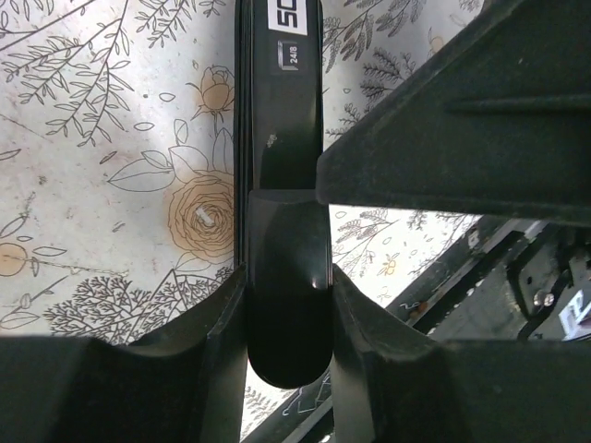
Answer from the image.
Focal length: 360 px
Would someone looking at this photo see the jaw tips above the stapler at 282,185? No.
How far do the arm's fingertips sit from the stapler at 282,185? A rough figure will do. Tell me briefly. Around 45 mm to the stapler at 282,185.
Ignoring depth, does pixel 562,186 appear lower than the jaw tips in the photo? No.
